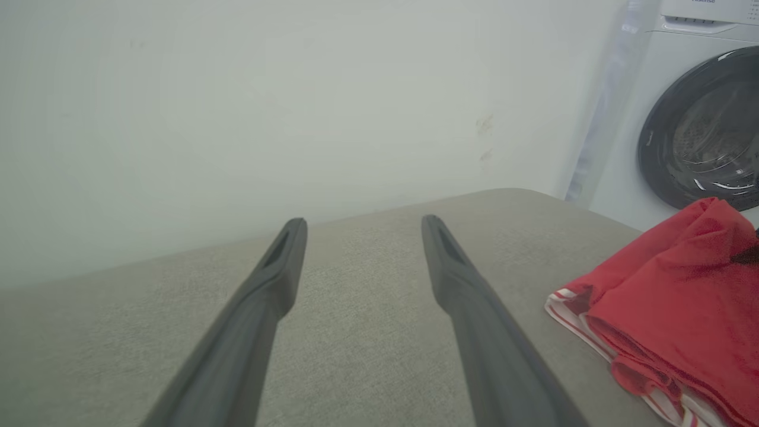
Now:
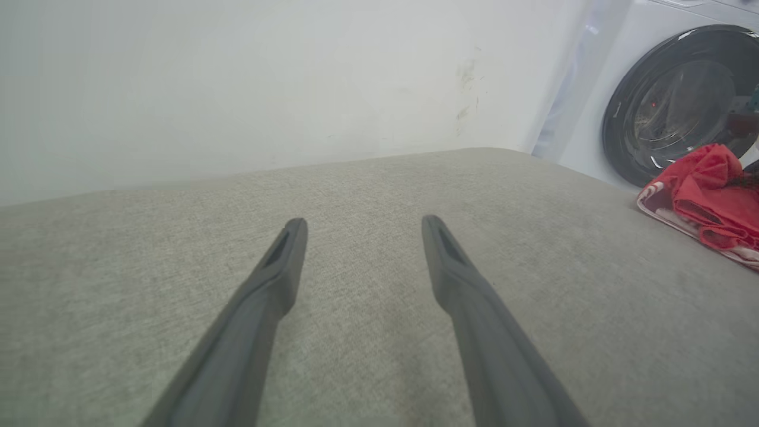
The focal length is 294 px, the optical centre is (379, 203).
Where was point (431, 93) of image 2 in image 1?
[454, 142]
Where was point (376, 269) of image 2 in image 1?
[373, 297]
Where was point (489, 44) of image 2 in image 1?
[508, 93]
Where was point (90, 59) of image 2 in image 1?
[208, 156]
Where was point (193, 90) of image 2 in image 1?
[270, 167]
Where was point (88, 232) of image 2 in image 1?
[220, 273]
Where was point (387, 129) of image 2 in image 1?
[417, 175]
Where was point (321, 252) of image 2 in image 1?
[342, 286]
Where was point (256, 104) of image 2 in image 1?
[312, 171]
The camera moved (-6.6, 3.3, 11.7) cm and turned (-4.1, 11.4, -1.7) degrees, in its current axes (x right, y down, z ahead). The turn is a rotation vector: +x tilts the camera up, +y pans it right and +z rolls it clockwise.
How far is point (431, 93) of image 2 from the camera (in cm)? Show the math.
In image 1: (454, 142)
Lens distortion: small
Corrected for the turn = (454, 142) rotated by (4.1, -11.4, 1.7) degrees = (397, 123)
Shift in x = 397 - 431 = -34 px
Pixels from centre = 397 - 379 = 18 px
Depth = (focal length · move right - pixels from centre · move ahead) / shift = (294 · (-6.6) - 18 · 11.7) / (-34) = (-1940.4 - 210.6) / (-34) = -2151 / (-34) = 63.3 cm
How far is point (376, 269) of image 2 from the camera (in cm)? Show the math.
In image 1: (373, 297)
Lens distortion: small
Corrected for the turn = (373, 297) rotated by (4.1, -11.4, 1.7) degrees = (312, 275)
Shift in x = 312 - 376 = -64 px
Pixels from centre = 312 - 379 = -67 px
Depth = (focal length · move right - pixels from centre · move ahead) / shift = (294 · (-6.6) - (-67) · 11.7) / (-64) = (-1940.4 - (-783.9)) / (-64) = -1156.5 / (-64) = 18.1 cm
